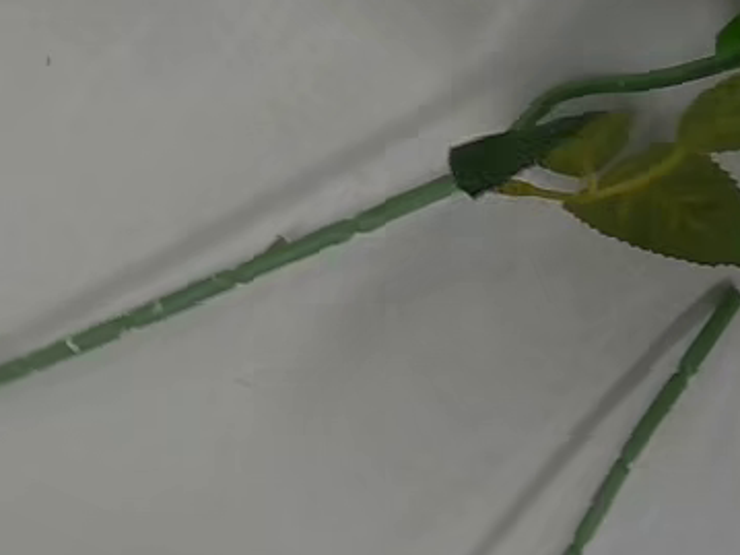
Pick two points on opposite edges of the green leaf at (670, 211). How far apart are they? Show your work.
Real size ≈ 2.5 cm
Endpoints: (657, 253), (688, 155)
Apparent size = √((688 − 657)² + (253 − 155)²) = 103 px
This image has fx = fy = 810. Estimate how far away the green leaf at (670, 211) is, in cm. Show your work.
Distance from the camera = focal length × real size ÷ apparent size = 810 × 2.5 ÷ 103 = 19.7 cm
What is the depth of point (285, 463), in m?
0.25
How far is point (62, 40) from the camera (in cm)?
19.5
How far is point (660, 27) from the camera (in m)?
0.21
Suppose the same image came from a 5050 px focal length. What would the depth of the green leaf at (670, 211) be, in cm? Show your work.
Distance from the camera = focal length × real size ÷ apparent size = 5050 × 2.5 ÷ 103 = 122.6 cm
